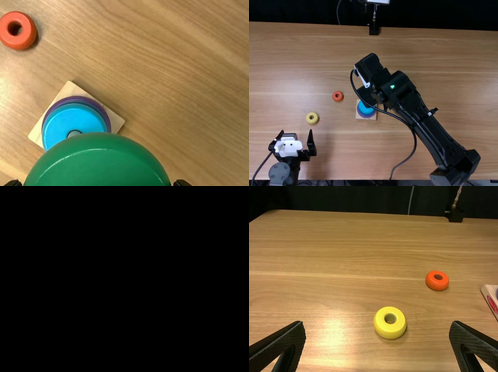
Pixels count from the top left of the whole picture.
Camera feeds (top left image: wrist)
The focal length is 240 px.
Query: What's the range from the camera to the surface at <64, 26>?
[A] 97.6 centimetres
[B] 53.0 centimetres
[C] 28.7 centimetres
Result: [C]
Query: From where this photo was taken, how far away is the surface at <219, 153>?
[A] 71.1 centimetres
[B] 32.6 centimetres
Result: [B]
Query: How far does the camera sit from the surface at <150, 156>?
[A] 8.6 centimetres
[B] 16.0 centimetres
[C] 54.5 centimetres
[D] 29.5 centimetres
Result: [A]
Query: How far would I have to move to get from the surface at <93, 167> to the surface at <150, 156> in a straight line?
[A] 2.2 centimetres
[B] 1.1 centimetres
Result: [A]
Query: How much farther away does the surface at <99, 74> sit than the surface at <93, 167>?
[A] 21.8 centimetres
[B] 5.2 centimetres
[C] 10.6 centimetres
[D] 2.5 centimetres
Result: [A]
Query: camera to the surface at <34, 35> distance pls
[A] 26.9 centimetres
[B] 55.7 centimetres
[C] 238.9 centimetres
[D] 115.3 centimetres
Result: [A]
